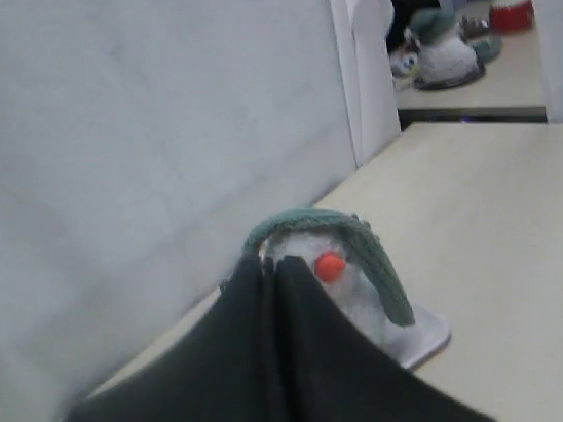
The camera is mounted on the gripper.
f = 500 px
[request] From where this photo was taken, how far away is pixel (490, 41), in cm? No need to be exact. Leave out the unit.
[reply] 148
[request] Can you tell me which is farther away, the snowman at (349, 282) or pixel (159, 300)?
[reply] pixel (159, 300)
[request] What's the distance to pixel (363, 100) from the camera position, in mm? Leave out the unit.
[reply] 1041
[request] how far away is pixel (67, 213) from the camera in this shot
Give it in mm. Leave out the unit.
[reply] 659
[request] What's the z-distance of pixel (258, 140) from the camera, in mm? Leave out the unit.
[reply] 866
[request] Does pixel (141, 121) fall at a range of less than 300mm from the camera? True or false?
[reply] false
